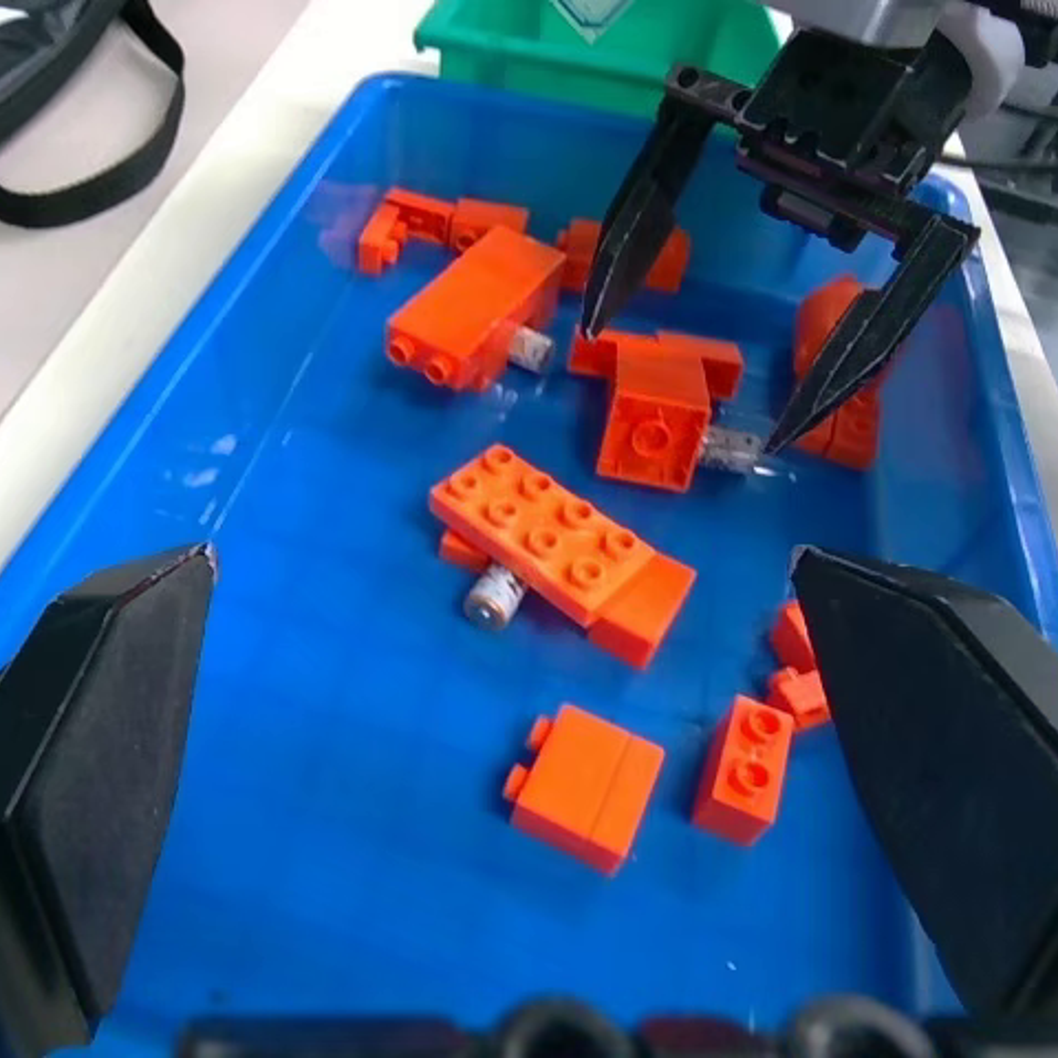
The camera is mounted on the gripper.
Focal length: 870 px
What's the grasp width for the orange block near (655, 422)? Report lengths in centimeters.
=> 2.9 cm
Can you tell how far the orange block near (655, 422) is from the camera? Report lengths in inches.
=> 10.5 in
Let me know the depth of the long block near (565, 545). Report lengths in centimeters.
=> 24.0 cm
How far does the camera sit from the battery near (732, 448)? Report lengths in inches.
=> 11.1 in
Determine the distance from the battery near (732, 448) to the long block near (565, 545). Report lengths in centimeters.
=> 7.9 cm
